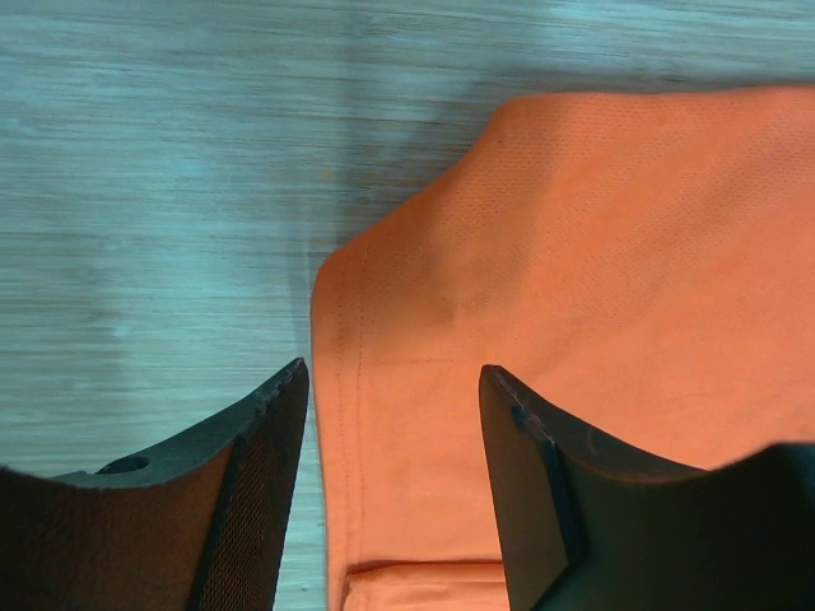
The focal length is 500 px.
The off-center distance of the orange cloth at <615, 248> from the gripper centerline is 73 mm to the right.
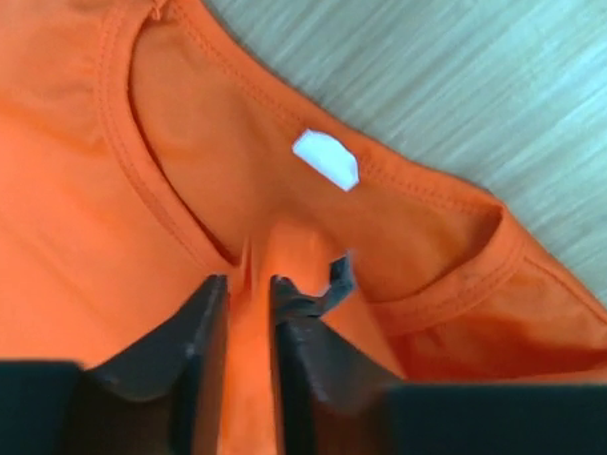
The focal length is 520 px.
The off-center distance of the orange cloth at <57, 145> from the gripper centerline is 88 mm to the left.
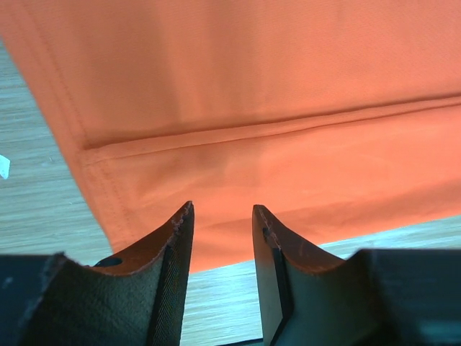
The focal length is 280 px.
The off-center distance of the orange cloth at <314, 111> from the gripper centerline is 54 mm to the right.
